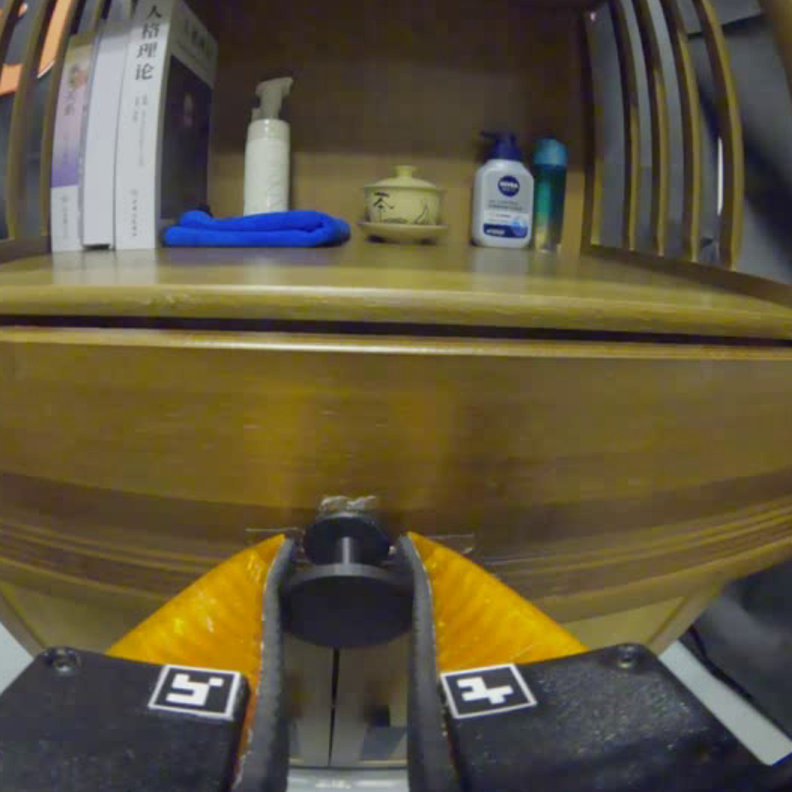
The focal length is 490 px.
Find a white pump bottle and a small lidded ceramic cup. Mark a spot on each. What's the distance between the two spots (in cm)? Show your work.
White pump bottle: at (266, 152), depth ≈ 42.5 cm
Small lidded ceramic cup: at (403, 200), depth ≈ 41.1 cm
Difference in the image plane ≈ 14.4 cm
Depth difference = 42.5 − 41.1 = 1.4 cm
Distance = √(difference in the image plane² + depth difference²) = √(14.4² + 1.4²) = 14.5 cm
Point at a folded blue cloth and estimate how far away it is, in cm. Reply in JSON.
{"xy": [257, 230], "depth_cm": 35.8}
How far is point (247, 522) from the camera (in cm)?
14.2
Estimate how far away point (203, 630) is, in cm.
8.3
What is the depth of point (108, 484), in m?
0.139
